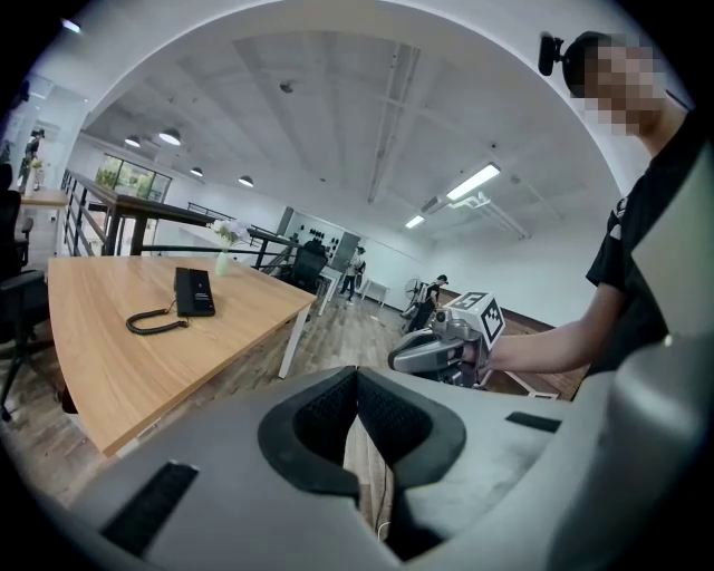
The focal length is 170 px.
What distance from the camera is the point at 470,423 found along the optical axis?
0.130 feet

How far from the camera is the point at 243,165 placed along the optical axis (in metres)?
4.720

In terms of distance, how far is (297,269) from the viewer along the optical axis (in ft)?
8.452

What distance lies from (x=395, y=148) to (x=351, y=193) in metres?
2.998

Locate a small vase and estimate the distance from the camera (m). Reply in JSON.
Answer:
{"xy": [223, 262], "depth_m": 0.755}

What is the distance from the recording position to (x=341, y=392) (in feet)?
0.281

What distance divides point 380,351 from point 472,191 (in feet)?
9.757

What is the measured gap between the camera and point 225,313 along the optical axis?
1.649 ft

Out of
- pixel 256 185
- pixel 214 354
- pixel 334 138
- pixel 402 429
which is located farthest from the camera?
pixel 256 185

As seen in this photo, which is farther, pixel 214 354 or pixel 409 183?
pixel 409 183

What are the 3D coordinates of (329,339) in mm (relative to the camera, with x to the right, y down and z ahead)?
(-359, 746, 2241)

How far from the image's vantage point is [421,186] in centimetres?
351.0

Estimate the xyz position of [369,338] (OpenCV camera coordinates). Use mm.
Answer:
(241, 915, 2821)

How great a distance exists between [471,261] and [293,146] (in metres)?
5.294

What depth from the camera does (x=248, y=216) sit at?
5.146 m

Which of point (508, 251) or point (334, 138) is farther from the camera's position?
point (334, 138)

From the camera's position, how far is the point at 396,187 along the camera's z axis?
4.031 meters

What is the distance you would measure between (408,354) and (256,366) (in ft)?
4.978
